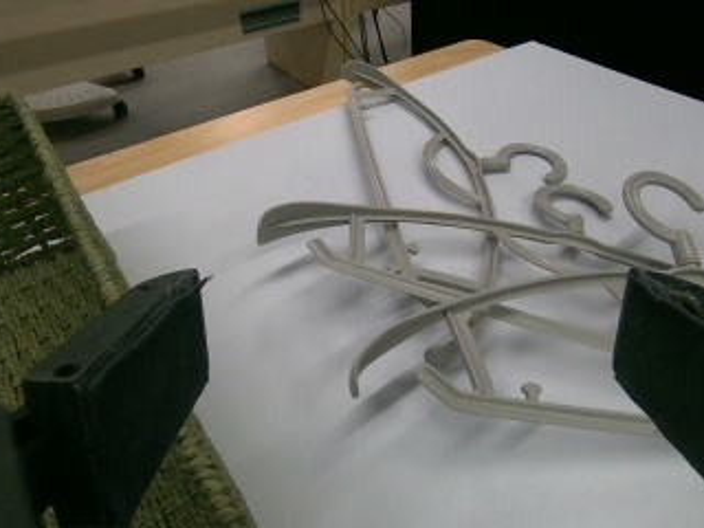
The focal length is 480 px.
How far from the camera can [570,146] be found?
464mm

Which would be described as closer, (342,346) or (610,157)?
(342,346)

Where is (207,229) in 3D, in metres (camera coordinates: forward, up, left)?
(0.381, 0.027, 0.114)

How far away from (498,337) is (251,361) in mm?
154

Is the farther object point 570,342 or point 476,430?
point 570,342

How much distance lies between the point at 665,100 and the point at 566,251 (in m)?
0.316

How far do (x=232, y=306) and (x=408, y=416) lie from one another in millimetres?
138

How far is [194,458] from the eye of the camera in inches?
5.01

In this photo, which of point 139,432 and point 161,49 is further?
point 161,49

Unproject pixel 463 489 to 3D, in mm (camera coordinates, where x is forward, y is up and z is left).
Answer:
(233, -111, -55)

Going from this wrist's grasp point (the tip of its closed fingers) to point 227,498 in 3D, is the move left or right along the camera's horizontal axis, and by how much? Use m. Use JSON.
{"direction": "left", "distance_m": 0.043}

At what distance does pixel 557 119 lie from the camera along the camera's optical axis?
50.3 centimetres

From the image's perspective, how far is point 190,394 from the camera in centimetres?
8.7

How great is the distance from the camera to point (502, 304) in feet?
1.030

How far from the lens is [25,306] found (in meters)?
0.317

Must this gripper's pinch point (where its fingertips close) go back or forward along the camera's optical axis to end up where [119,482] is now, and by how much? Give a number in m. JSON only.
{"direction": "back", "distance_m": 0.047}

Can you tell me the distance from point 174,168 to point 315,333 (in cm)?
23.8

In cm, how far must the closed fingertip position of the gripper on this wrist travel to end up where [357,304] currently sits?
20.9

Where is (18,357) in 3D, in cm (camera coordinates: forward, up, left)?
(28.7, -5.6, 19.9)

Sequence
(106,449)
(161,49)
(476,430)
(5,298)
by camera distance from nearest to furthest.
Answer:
(106,449), (476,430), (5,298), (161,49)

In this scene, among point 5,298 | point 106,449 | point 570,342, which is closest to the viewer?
point 106,449

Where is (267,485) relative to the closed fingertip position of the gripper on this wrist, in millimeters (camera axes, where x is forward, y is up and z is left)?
(124, -103, 54)

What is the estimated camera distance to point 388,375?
28.2cm

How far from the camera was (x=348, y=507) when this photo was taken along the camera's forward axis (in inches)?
9.02

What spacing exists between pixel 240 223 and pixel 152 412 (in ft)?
1.057

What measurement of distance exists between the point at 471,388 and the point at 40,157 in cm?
25.9

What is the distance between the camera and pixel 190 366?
0.086 metres
